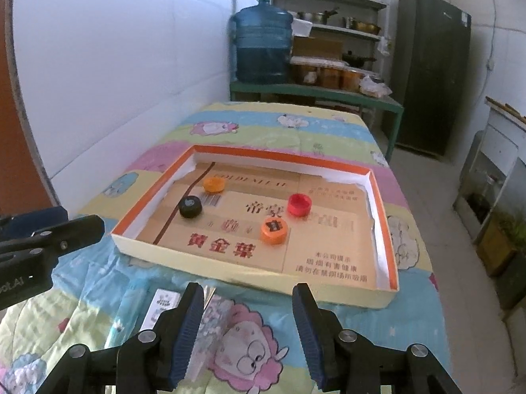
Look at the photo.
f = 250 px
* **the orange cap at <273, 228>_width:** 3 cm
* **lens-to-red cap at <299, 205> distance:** 31 cm
